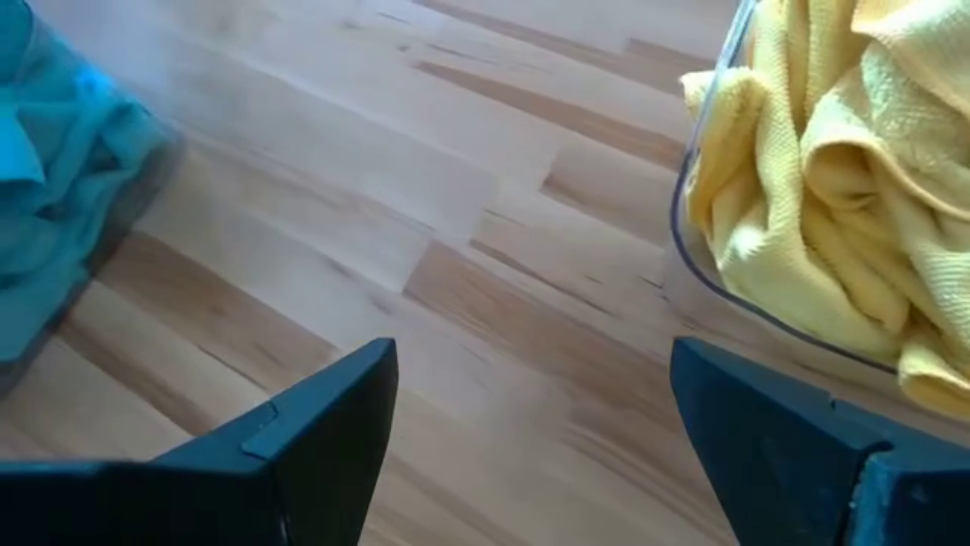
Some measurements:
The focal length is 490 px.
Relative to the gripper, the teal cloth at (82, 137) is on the left.
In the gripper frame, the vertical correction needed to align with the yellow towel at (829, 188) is 21 mm up.
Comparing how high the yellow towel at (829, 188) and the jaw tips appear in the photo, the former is higher.
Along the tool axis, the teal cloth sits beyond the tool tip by 194 mm.
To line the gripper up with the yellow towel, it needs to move 115 mm to the right.
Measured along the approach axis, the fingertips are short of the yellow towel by 86 mm.
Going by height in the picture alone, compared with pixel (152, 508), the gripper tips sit higher.
